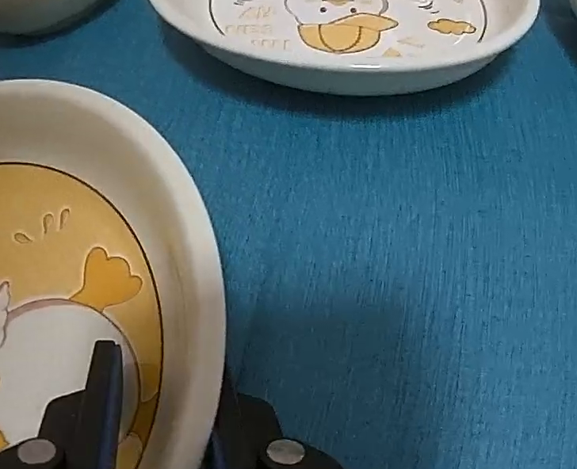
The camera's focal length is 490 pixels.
**Question:** From the camera, how far is the teal tabletop near x=427, y=249? No need to be exact. Reply in plain English.
**Answer:** Roughly 137 millimetres.

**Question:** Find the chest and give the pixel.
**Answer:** I'd need a view that shows the chest, and this one doesn't.

